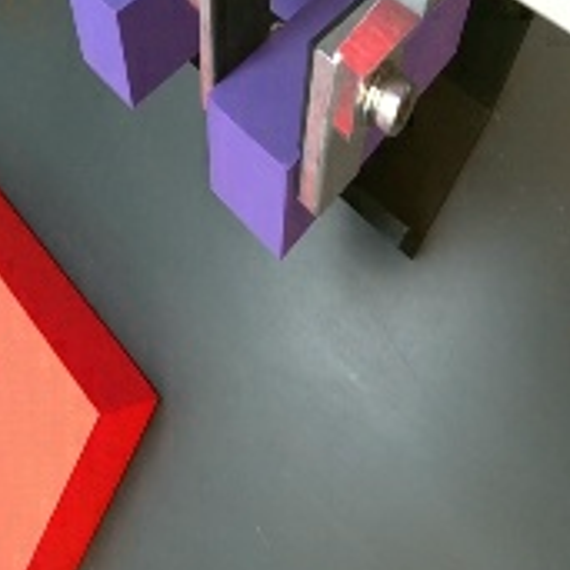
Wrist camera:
> Can you tell how far the surface at (278, 491) is from the camera?
255mm or so.
> Depth estimate for the surface at (45, 231), please.
About 308mm from the camera.
> Compare the depth of the surface at (498, 401) and the surface at (268, 235). Which is farther?
The surface at (498, 401) lies farther out.
> Find the distance between the surface at (245, 38) and the camera.
The surface at (245, 38) sits about 157mm away.
> I'm wondering how far the surface at (498, 401) is from the surface at (511, 518).
I'd say 35mm.
